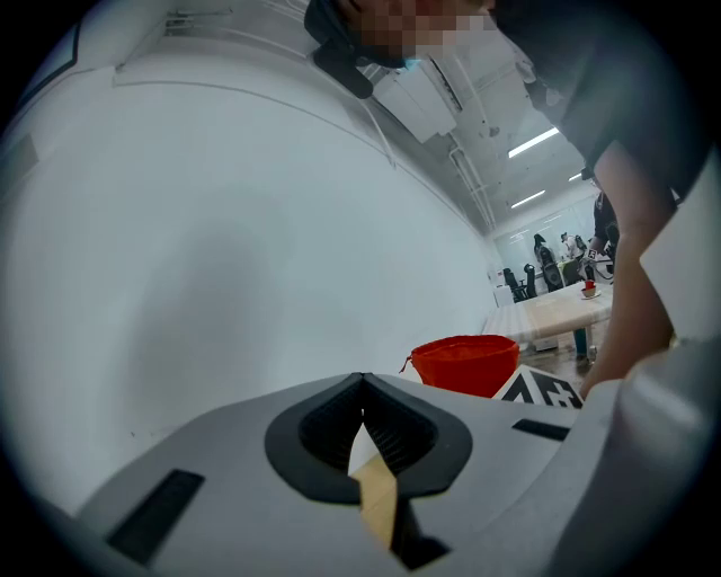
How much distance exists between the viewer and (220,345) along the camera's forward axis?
0.762 ft

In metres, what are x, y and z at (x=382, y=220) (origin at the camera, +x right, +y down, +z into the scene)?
(0.097, -0.306, 0.708)

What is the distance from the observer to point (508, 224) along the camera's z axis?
465.6cm

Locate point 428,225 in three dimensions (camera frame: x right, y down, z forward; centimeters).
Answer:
(49.0, -46.2, 112.8)

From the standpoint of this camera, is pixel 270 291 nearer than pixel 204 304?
No

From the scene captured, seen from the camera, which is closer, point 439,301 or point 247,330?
point 247,330

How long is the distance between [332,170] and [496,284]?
320.7cm

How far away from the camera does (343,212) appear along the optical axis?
54.9cm

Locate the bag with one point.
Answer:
[464, 364]

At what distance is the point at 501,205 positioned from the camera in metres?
4.118

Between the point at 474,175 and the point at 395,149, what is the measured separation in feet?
5.664

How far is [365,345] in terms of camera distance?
0.439 m

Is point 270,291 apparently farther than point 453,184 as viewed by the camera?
No

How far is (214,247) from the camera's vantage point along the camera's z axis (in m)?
0.265

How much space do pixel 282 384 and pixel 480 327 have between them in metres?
1.639

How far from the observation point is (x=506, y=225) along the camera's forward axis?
471.4 cm

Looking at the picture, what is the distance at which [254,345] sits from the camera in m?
0.270

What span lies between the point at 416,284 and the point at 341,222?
0.415m
